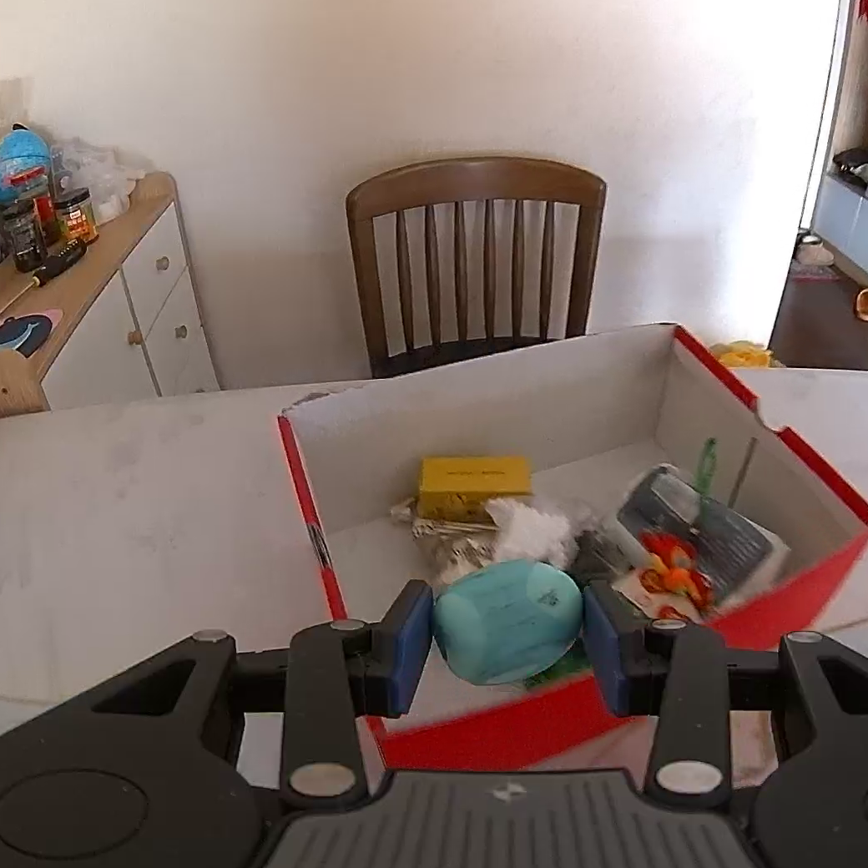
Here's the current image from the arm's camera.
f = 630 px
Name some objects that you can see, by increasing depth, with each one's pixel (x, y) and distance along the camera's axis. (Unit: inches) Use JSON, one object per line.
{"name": "yellow small box", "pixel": [452, 489], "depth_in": 15.2}
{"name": "glass jar", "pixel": [22, 228], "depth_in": 26.8}
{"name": "white wooden cabinet", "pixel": [103, 360], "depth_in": 27.1}
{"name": "glass jar", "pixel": [74, 210], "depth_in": 29.0}
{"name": "white wooden cabinet", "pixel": [154, 268], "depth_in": 34.4}
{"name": "white wooden cabinet", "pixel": [177, 348], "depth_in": 38.3}
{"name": "brown wooden chair", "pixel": [436, 329], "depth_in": 46.7}
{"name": "white wooden cabinet", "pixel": [837, 207], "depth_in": 100.3}

